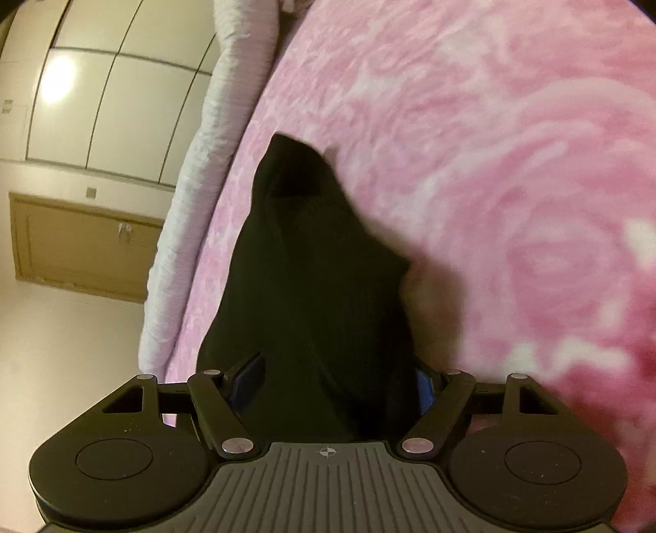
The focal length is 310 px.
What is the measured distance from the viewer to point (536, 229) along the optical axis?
102 millimetres

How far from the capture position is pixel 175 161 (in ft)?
6.009

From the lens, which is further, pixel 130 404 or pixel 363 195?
pixel 363 195

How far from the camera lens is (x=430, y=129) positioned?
0.164m

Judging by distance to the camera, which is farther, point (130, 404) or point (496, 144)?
point (496, 144)

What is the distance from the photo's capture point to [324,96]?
32.6 centimetres

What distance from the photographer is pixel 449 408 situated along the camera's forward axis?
71 millimetres

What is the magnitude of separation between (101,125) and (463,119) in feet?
7.407

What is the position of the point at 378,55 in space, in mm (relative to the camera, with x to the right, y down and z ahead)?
(48, -220, 233)

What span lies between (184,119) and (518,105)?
2127mm

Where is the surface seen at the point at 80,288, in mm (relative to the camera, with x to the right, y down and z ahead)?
(-2196, 42, 2044)

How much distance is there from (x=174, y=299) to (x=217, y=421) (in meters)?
0.968

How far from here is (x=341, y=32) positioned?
32.4 cm

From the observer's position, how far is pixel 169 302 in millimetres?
911

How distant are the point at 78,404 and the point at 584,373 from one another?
92.26 inches

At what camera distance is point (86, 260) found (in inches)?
76.26

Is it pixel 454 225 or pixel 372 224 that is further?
pixel 372 224

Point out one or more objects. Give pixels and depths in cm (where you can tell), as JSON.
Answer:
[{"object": "black cloth", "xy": [311, 287]}, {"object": "wooden cabinet", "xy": [82, 242], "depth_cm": 183.9}]
